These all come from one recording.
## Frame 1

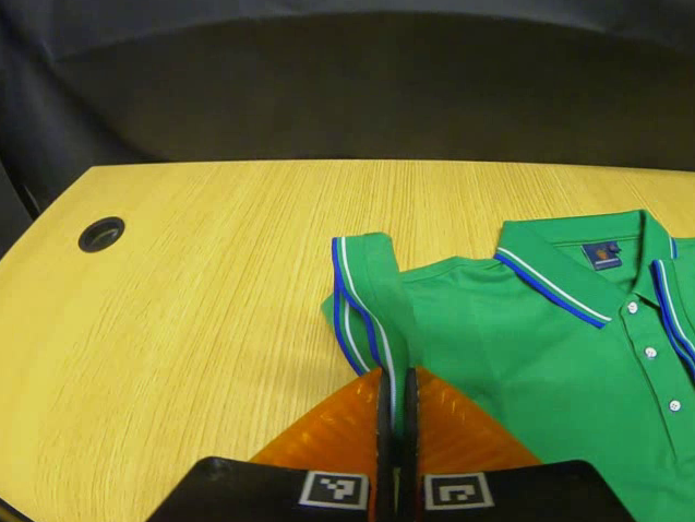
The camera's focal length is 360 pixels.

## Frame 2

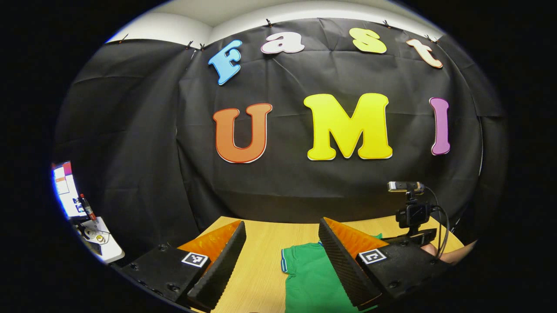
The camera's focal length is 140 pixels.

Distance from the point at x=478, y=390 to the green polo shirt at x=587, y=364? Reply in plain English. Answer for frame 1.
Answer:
I get 3.0 inches.
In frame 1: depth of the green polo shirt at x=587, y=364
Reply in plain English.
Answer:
It's about 7.0 inches away.
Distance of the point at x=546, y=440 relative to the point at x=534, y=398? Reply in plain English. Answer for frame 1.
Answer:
They're about 1.3 inches apart.
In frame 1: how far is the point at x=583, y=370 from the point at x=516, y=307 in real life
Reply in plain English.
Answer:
I'd say 2.8 inches.
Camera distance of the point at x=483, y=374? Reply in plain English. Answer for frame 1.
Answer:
7.5 inches.
